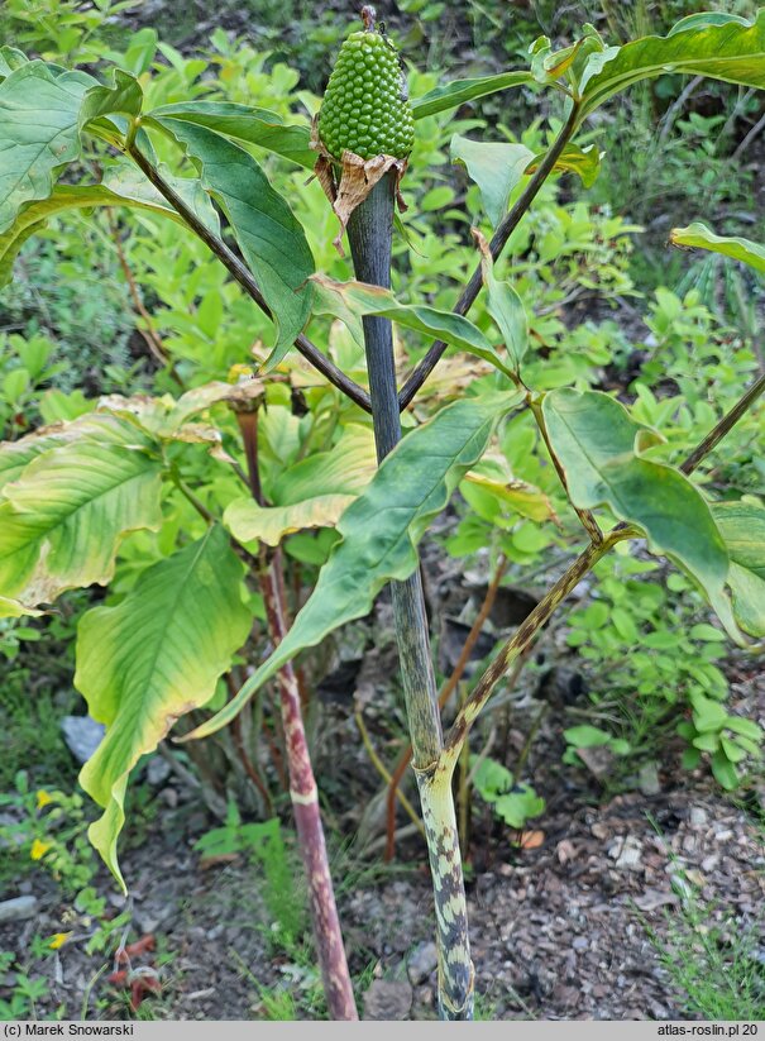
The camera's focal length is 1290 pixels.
the green leaflet @ <156, 665> est. width	73 millimeters
sensor-to-dark green plant stem @ <417, 624> distance	524 millimeters
